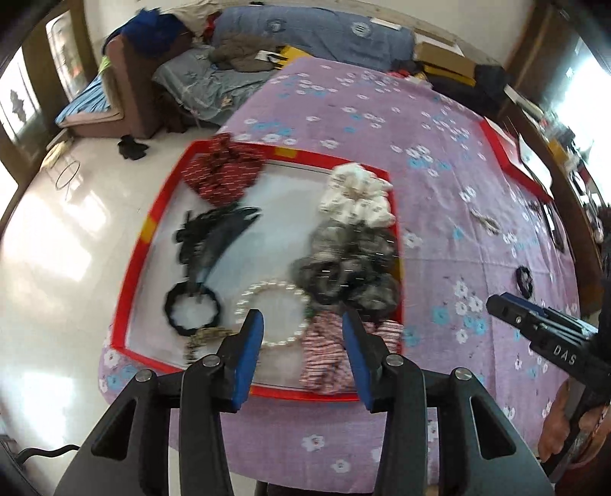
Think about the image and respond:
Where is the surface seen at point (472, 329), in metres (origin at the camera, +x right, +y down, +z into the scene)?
(0.213, 0.093, 0.229)

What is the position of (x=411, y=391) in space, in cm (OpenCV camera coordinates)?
(3.4, 4.3, 5.9)

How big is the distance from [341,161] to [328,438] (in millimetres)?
308

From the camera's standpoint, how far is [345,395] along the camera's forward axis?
0.169m

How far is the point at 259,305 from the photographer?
0.691ft

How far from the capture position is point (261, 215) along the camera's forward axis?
0.251 meters

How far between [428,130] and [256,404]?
55.7 centimetres

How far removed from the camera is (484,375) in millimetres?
203

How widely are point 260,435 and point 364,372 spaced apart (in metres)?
0.160

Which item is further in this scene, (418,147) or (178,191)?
(418,147)

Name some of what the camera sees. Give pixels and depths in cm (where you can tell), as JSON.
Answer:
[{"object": "red-rimmed tray", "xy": [132, 267], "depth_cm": 18.5}, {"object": "pearl bracelet", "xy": [244, 301]}, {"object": "black band", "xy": [191, 311]}, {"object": "leopard-print ring", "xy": [202, 338]}]

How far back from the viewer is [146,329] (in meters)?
0.184

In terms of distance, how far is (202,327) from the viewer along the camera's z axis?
0.623 ft

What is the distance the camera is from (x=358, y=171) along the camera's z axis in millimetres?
247

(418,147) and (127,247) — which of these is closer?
(418,147)

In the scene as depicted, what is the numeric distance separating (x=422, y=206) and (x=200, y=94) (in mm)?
1384

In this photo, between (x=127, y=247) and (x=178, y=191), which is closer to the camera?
(x=178, y=191)

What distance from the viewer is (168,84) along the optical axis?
3.324 ft
